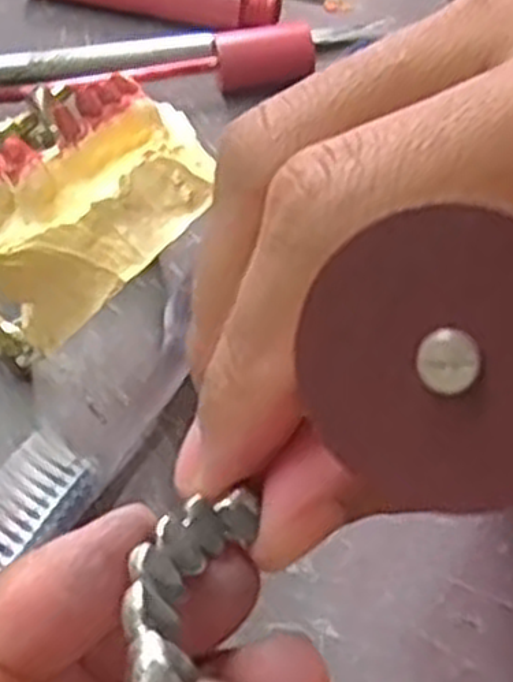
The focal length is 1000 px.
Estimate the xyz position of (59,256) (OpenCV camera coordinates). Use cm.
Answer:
(-3.7, -1.6, 18.9)

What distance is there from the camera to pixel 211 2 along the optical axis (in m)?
0.310

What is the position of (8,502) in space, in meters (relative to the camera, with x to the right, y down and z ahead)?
(-0.054, 0.035, 0.221)

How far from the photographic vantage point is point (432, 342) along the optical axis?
0.272ft

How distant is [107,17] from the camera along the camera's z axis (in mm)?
324

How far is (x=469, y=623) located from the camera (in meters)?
0.216

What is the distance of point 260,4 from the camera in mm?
308

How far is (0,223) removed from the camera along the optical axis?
19.4cm

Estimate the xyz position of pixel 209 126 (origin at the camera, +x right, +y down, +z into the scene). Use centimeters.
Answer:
(-1.4, -6.5, 30.0)

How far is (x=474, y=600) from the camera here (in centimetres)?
21.8

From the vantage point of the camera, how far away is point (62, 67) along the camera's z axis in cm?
30.5

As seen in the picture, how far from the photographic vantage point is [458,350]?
83 millimetres

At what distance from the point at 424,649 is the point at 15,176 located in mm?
127

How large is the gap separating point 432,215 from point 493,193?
0.117 ft
